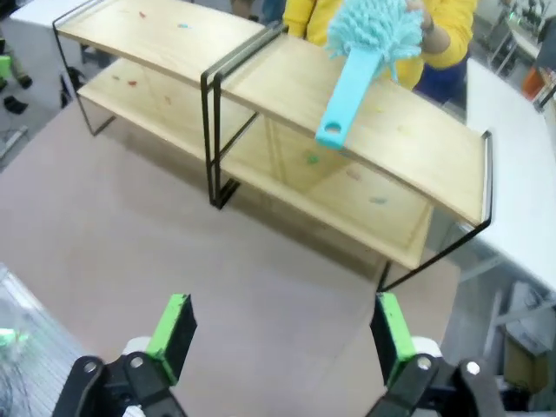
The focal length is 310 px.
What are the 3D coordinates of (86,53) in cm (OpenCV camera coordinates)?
(-153.8, -130.3, 194.2)

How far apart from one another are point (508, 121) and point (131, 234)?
4.849 ft

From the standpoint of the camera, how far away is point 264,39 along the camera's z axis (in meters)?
0.43

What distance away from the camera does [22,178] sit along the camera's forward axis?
63.3 centimetres

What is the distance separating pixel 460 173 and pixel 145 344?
17.07 inches

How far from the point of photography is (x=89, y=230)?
0.61m

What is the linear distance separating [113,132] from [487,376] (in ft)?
2.88

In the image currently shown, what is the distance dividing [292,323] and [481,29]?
548.2cm

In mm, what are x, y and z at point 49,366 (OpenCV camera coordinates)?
(-574, 379, 568)

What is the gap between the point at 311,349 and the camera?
1.879 ft

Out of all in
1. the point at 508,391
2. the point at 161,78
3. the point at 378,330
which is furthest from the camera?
the point at 508,391

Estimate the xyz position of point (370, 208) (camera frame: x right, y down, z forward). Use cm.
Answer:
(16.8, -1.3, 54.9)

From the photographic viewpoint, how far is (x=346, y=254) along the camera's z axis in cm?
67.8

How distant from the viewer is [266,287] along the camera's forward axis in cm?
61.9

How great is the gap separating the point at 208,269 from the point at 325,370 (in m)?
0.31

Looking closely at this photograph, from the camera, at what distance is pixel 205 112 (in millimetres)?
428

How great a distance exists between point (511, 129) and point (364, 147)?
3.776ft

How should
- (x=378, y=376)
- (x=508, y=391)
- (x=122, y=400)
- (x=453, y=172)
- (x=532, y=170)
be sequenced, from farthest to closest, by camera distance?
(x=508, y=391) > (x=532, y=170) > (x=378, y=376) > (x=453, y=172) > (x=122, y=400)

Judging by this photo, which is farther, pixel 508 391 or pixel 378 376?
pixel 508 391

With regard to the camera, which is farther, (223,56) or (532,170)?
(532,170)

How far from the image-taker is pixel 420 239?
1.746 ft

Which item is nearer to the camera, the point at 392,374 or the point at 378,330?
the point at 392,374

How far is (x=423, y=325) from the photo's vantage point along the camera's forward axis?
622 millimetres
